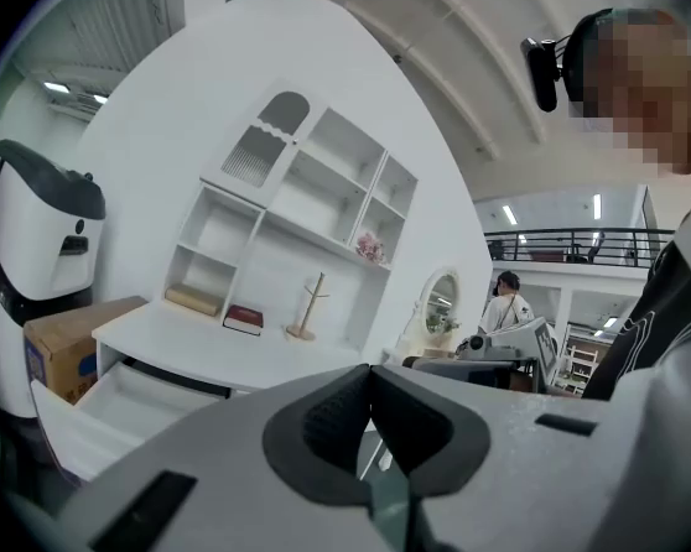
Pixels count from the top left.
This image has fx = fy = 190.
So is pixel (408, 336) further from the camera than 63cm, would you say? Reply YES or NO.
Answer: YES
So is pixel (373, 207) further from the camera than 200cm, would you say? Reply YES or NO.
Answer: NO
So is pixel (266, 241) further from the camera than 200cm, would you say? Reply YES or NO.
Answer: NO
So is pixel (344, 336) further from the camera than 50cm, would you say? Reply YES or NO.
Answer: YES
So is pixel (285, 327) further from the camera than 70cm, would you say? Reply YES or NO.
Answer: YES
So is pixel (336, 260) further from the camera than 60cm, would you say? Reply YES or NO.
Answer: YES
